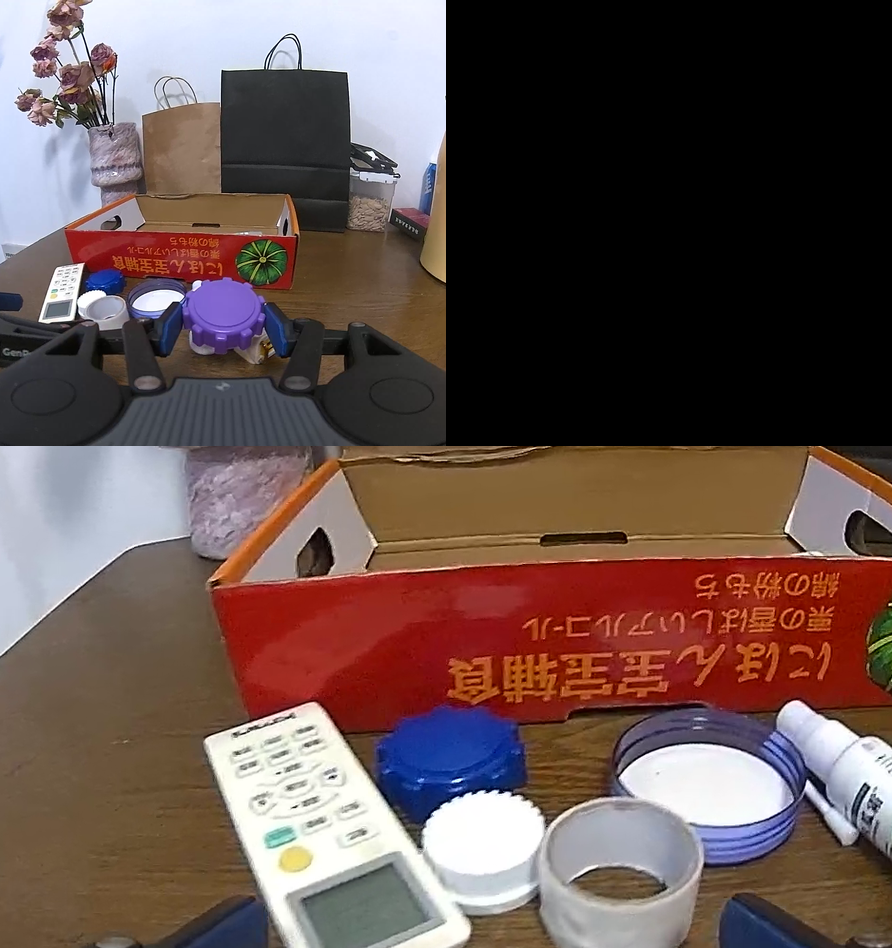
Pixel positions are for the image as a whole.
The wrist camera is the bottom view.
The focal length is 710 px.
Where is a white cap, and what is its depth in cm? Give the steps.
Position in the image: (486, 851)
Edges: (424, 852), (536, 852)
Size in pixels = 536 − 424 = 112 px
Real size ≈ 3.3 cm
Distance = focal length × real size ÷ size in pixels = 710 × 3.3 ÷ 112 = 20.9 cm
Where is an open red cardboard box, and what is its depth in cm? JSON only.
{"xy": [595, 661], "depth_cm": 26.9}
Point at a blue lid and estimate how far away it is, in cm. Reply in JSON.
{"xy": [448, 756], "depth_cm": 24.5}
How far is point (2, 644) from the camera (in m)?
0.68
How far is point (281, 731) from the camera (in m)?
0.25
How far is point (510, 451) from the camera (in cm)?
44.0
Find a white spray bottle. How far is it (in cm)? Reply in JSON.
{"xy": [890, 813], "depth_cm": 19.6}
